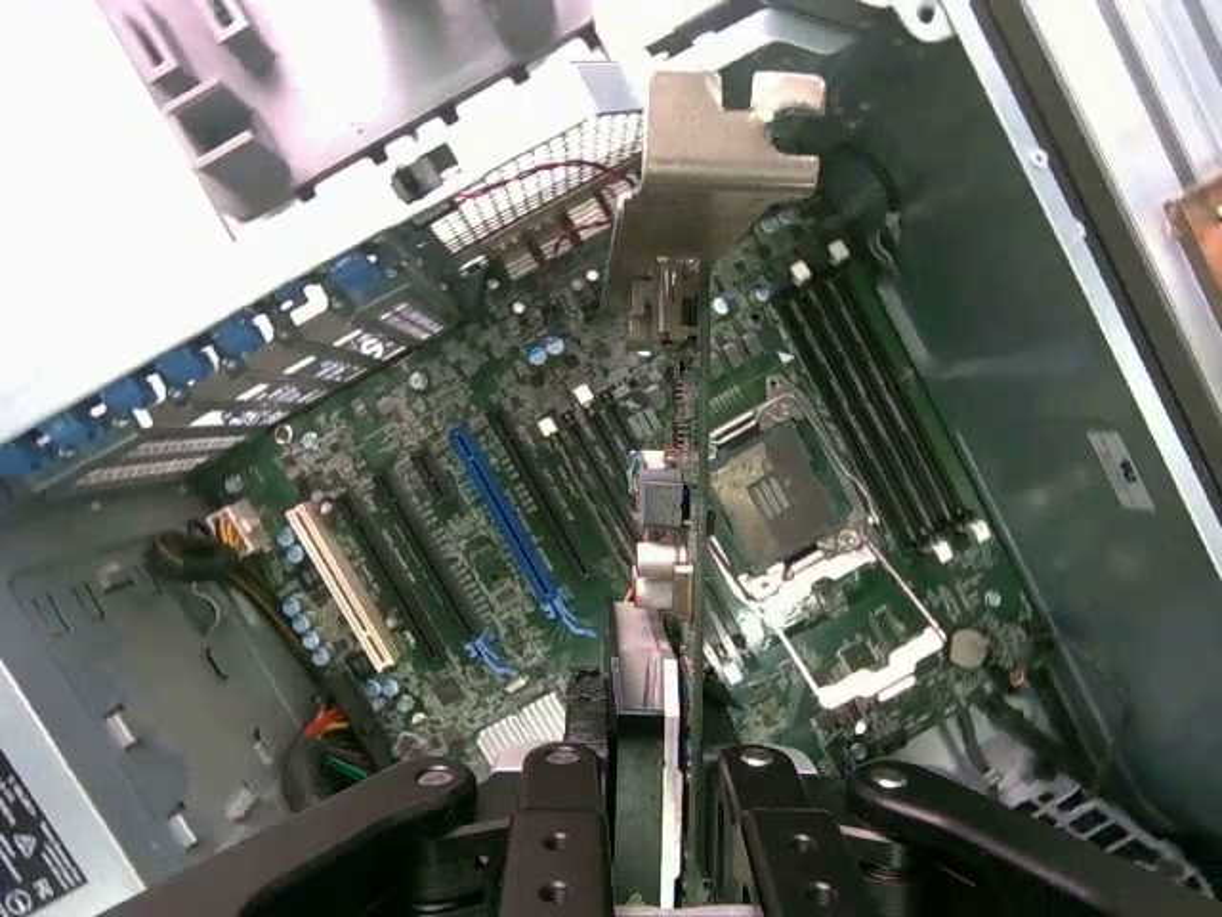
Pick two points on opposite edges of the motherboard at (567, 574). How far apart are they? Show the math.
Real size: about 30.8 cm
Opposite edges: (350, 675), (929, 407)
Size in pixels = sqrt((929 - 350)^2 + (675 - 407)^2) = 638 px
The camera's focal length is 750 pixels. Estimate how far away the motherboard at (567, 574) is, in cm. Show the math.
Depth = focal length * real size / size in pixels = 750 * 30.8 / 638 = 36.2 cm
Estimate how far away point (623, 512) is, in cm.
35.9
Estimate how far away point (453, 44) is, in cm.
36.1
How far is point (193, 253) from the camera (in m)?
0.367
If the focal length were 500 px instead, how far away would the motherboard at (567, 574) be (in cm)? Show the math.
Depth = focal length * real size / size in pixels = 500 * 30.8 / 638 = 24.1 cm
